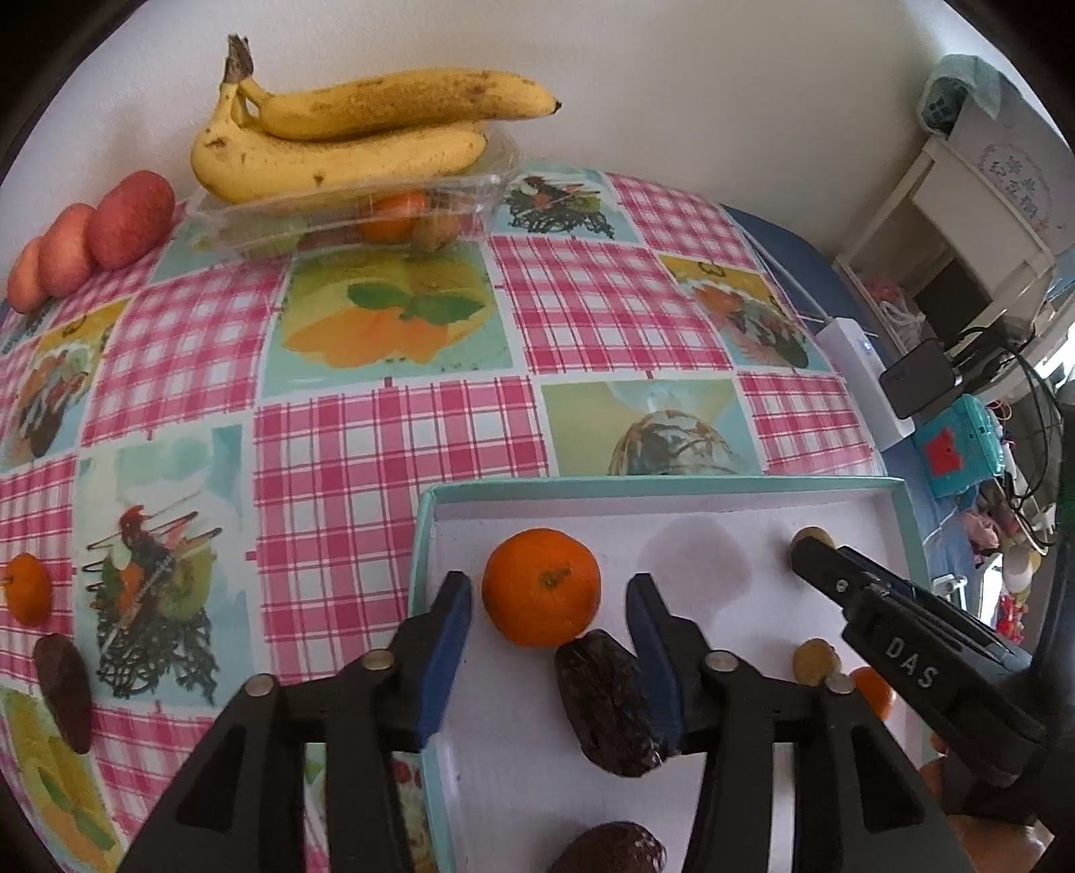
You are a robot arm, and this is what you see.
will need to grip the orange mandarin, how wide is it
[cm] 3.7
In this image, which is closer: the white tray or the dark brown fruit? dark brown fruit
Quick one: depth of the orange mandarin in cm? 11.8
